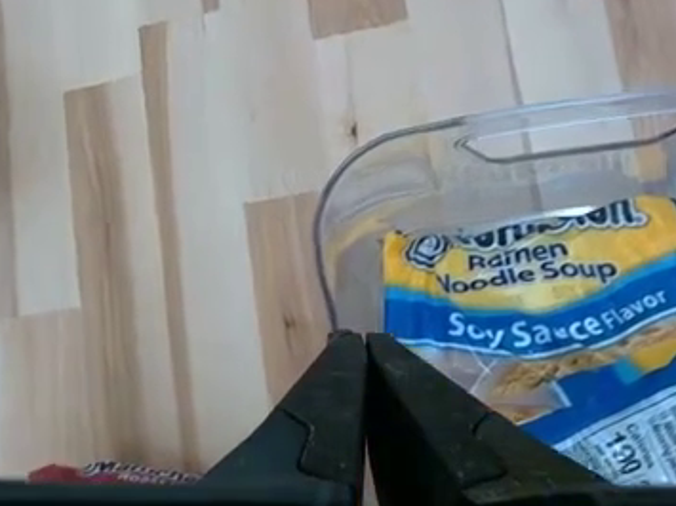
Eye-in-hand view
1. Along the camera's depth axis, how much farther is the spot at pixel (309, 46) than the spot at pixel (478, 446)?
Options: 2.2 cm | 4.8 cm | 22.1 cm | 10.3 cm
22.1 cm
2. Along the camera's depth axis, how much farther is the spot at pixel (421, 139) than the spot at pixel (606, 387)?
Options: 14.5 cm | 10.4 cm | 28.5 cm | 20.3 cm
10.4 cm
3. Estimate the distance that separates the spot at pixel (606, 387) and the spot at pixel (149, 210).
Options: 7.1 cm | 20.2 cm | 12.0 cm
20.2 cm
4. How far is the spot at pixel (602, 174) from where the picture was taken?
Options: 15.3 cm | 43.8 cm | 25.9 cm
25.9 cm
